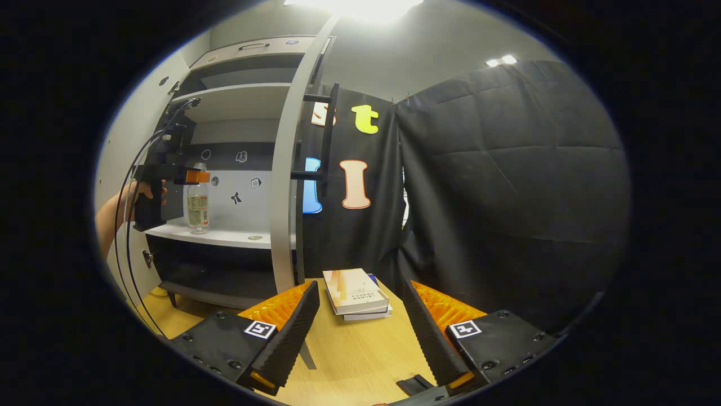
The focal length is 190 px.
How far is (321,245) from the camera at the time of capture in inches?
35.64

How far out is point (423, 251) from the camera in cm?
93.7

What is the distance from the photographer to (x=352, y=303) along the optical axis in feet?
1.703

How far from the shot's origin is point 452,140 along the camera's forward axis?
0.782 metres

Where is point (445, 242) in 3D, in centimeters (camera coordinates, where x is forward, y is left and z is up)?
(82.3, -43.0, -20.0)

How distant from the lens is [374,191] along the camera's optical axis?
1040mm

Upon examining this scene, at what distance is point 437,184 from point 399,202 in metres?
0.284

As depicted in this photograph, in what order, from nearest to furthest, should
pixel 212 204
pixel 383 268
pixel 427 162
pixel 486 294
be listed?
pixel 212 204
pixel 486 294
pixel 427 162
pixel 383 268

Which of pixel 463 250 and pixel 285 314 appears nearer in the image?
pixel 285 314

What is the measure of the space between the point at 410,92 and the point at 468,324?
1.581 metres

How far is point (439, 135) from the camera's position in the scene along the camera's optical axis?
85.2cm

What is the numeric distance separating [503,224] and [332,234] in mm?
826

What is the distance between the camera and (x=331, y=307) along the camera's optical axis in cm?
61.3

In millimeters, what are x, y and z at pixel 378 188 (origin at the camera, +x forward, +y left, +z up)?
(1048, -102, 129)

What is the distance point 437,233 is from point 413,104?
3.199ft

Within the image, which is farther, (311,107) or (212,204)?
(212,204)

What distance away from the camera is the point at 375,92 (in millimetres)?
1156

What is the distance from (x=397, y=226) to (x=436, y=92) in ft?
3.402

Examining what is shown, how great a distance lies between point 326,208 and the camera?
2.931 ft

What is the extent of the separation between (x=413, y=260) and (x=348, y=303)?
1.909 feet

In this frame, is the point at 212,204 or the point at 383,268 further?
the point at 383,268

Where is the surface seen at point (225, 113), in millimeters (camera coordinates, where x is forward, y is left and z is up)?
(419, 493, 388)

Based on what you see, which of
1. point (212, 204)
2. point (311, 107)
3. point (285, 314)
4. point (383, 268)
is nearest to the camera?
point (285, 314)
